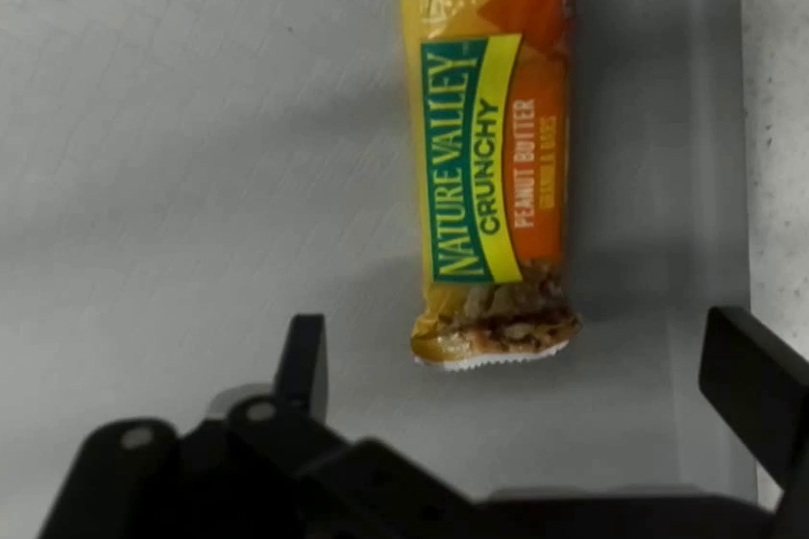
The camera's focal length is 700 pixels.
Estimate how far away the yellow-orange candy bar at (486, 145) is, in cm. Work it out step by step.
Real span ≈ 3.9 cm
Endpoints: (414, 145), (566, 145)
Span in pixels = 566 - 414 = 152 px
Distance = focal length * real span / span in pixels = 700 * 3.9 / 152 = 18.0 cm
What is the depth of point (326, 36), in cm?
19.3
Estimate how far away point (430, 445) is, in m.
0.252
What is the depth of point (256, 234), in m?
0.217
